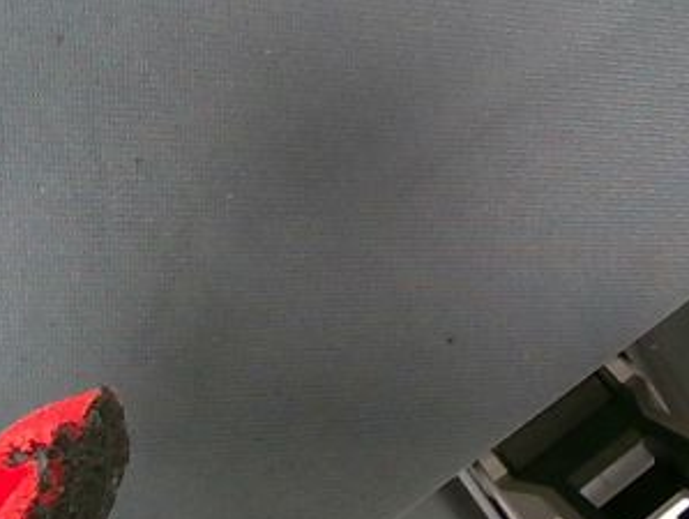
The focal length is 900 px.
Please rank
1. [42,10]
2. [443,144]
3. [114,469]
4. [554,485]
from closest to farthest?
1. [114,469]
2. [42,10]
3. [443,144]
4. [554,485]

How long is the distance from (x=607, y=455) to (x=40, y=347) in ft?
2.113

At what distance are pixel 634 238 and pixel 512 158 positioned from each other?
0.110 ft

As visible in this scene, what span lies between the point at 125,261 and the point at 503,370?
0.077 m

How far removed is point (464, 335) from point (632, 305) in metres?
0.038

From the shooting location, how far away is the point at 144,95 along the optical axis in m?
0.156

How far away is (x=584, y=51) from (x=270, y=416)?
93 millimetres

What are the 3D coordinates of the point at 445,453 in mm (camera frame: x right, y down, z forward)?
(21, 40, 185)

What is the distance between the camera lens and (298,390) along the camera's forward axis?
175mm

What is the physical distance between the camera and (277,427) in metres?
0.176

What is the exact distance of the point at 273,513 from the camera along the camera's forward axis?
181 mm

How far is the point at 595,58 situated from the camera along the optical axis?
17.1 cm

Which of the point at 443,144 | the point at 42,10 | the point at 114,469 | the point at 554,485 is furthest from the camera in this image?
the point at 554,485

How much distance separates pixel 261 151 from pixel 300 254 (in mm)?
21

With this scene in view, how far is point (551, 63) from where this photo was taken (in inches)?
6.68

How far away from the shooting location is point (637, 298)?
7.33 inches

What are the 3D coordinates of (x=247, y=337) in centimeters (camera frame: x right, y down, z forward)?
(-1.8, 1.4, 17.1)

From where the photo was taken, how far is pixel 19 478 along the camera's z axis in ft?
0.278

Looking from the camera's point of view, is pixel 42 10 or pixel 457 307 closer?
pixel 42 10

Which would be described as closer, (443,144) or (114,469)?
(114,469)

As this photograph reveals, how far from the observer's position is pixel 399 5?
0.528 feet

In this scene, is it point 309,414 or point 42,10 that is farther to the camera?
point 309,414

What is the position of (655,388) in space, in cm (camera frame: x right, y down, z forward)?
(29.8, 12.4, 83.7)
